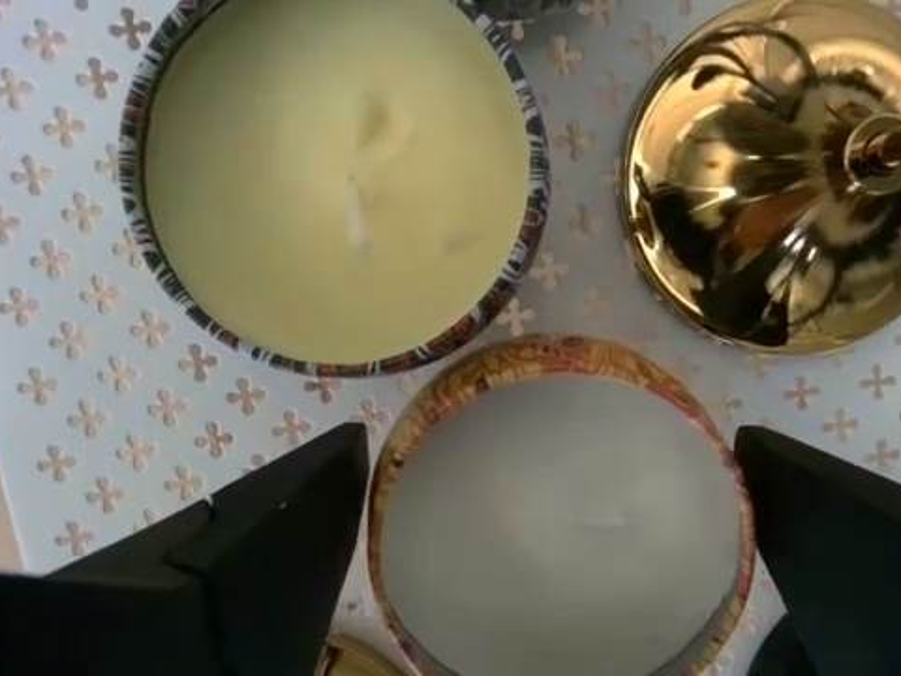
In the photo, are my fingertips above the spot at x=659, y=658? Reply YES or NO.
YES.
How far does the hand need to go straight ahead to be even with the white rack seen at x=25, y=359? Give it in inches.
0.6 in from the fingertips.
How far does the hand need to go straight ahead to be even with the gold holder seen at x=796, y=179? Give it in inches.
0.4 in from the fingertips.
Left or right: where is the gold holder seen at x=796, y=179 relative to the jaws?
I'm going with right.
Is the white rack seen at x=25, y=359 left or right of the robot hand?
My answer: left.
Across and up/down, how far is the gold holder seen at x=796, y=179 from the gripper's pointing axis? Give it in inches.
The gripper should go 1.6 in to the right and 1.8 in up.
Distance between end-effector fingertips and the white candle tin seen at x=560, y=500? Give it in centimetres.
approx 1.9 cm
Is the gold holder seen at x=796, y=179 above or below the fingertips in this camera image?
The gold holder seen at x=796, y=179 appears above the fingertips in the camera image.
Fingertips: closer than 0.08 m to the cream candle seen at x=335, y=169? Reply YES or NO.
YES
